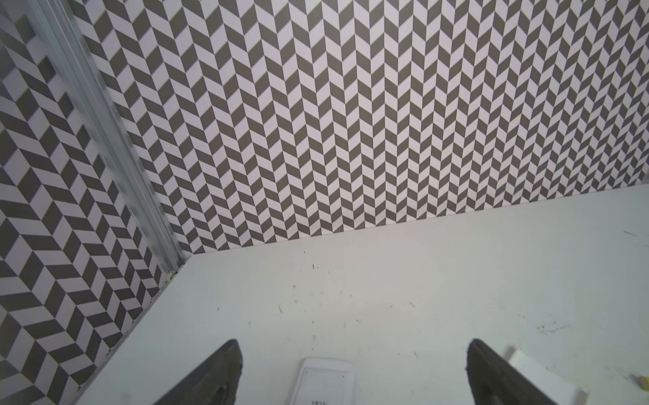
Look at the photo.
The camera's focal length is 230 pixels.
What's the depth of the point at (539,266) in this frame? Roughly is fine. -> 323 mm.
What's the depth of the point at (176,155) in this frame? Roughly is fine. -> 436 mm.
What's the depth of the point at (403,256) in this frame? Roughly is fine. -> 370 mm.
